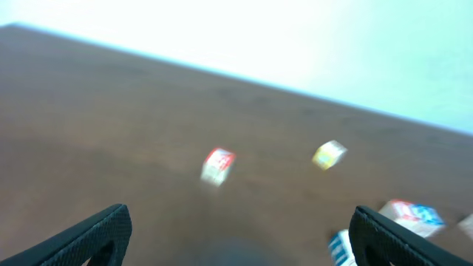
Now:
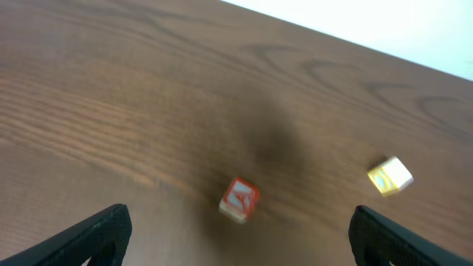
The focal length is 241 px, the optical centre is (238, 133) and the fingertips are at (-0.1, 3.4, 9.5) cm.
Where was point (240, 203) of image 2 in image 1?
[218, 164]
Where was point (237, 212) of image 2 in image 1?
[215, 171]
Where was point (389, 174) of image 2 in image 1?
[328, 150]
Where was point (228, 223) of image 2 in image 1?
[208, 188]
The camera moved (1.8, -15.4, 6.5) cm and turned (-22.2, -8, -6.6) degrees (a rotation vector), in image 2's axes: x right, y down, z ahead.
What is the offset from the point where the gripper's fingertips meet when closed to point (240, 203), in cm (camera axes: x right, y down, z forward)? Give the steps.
Same point in image 1: (218, 164)
Lens distortion: small
With the camera's turn undone = (218, 164) rotated by (22.2, 8, 6.6) degrees = (254, 68)
Parallax in y = 68 - 203 = -135 px
Pixels from centre = 68 - 133 = -65 px
Depth = (focal length * move down - pixels from centre * move ahead) / parallax = (241 * (-15.4) - (-65) * 6.5) / (-135) = (-3711.4 - (-422.5)) / (-135) = -3288.9 / (-135) = 24.4 cm
Right of the camera = (x - centre x) * depth / focal length = (240 - 238) * 24.4 / 241 = 0.2 cm
Down from the camera = (y - centre y) * depth / focal length = (203 - 133) * 24.4 / 241 = 7.1 cm
Offset = (right, down, depth) - fingertips = (0.2, 7.1, 24.4) - (-0.1, 3.4, 9.5) = (0.3, 3.7, 14.9) cm
Between the fingers? no
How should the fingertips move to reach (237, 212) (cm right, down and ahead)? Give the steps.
Same point in image 1: (215, 171)
Lens distortion: small
With the camera's turn undone = (215, 171) rotated by (22.2, 8, 6.6) degrees = (250, 75)
Parallax in y = 75 - 212 = -137 px
Pixels from centre = 75 - 133 = -58 px
Depth = (focal length * move down - pixels from centre * move ahead) / parallax = (241 * (-15.4) - (-58) * 6.5) / (-137) = (-3711.4 - (-377)) / (-137) = -3334.4 / (-137) = 24.3 cm
Right of the camera = (x - centre x) * depth / focal length = (237 - 238) * 24.3 / 241 = -0.1 cm
Down from the camera = (y - centre y) * depth / focal length = (212 - 133) * 24.3 / 241 = 8.0 cm
Offset = (right, down, depth) - fingertips = (-0.1, 8.0, 24.3) - (-0.1, 3.4, 9.5) = (0.0, 4.6, 14.8) cm
Between the fingers? no
